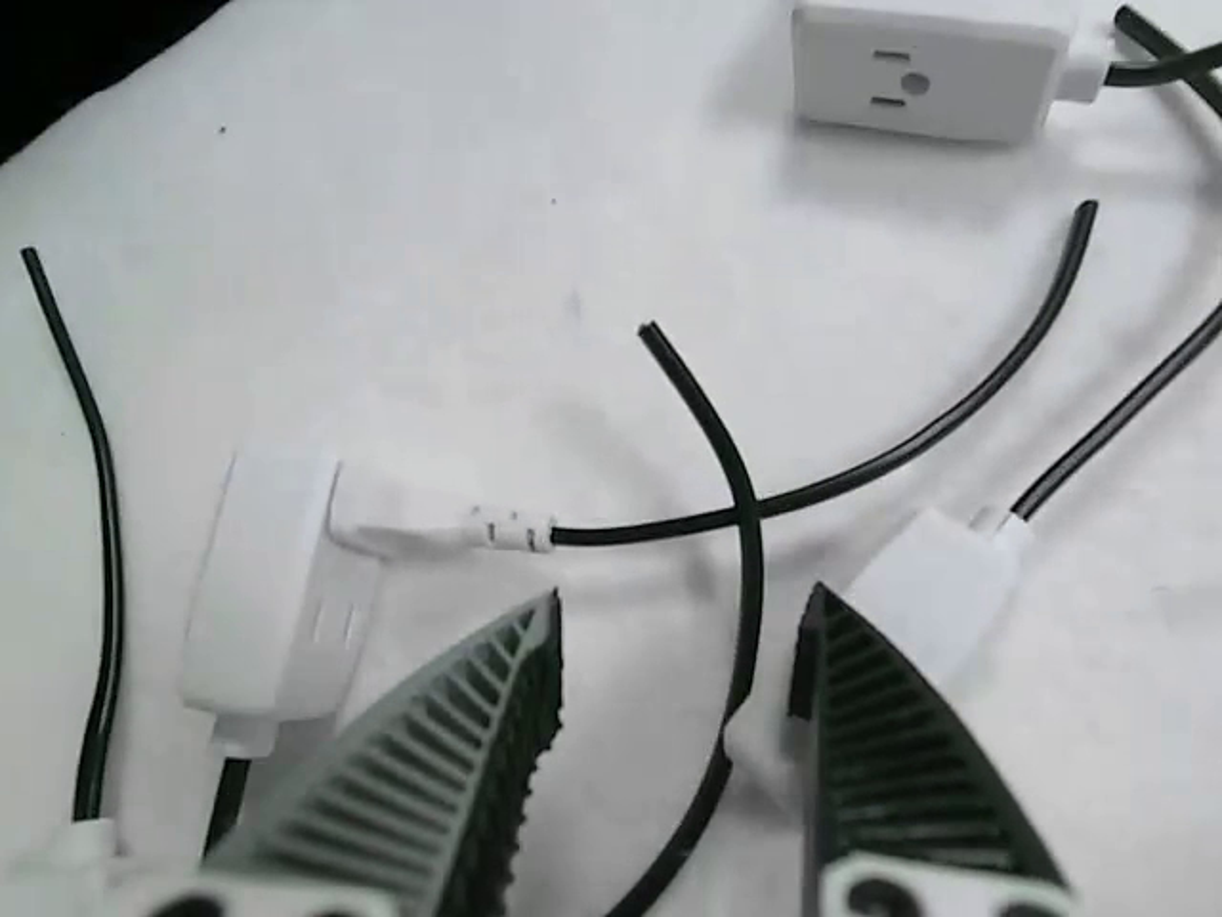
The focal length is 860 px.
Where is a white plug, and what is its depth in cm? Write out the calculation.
Pixel: (936, 67)
Endpoints: (795, 71), (1104, 71)
Span in pixels = 1104 - 795 = 309 px
Actual span: about 5.3 cm
Distance from the camera = focal length * actual span / span in pixels = 860 * 5.3 / 309 = 14.8 cm
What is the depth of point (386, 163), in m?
0.193
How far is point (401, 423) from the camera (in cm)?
17.4
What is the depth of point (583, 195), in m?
0.180
